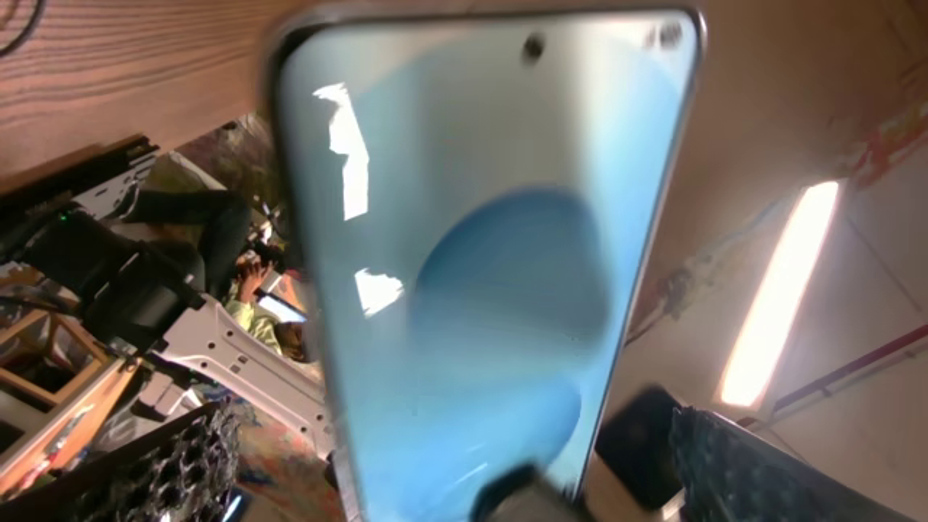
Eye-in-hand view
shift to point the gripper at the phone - 0.1 in right and 2.3 in up.
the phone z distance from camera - 2.9 in.
